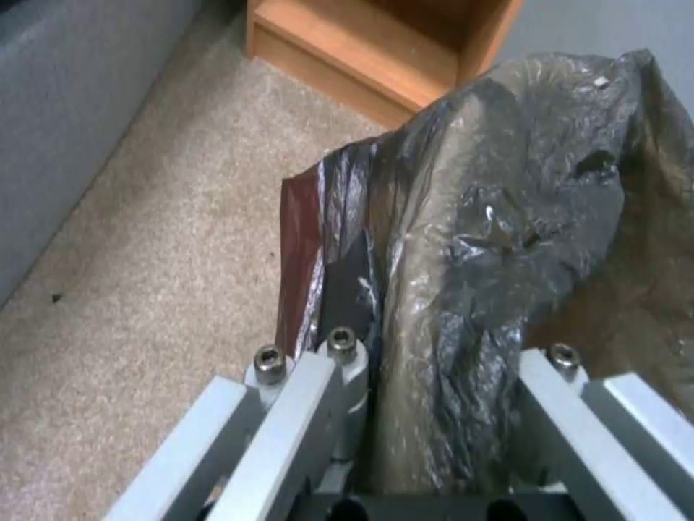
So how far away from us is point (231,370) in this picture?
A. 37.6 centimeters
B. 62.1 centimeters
A.
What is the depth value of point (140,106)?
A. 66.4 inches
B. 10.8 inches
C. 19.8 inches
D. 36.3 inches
C.
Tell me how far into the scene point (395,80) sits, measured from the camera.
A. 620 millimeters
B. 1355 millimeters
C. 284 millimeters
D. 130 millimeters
A.
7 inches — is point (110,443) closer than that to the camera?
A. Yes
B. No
B.
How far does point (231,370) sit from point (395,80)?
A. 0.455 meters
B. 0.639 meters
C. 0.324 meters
A.
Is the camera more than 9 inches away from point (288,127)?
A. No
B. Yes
B.
